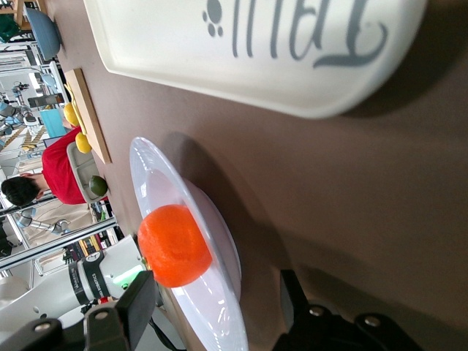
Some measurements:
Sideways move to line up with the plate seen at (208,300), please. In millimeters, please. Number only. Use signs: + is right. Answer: -15
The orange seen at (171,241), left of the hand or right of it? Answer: left
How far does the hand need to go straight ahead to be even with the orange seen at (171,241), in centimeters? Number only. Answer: 5.1
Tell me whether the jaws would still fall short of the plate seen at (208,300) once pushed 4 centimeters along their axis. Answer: Yes.
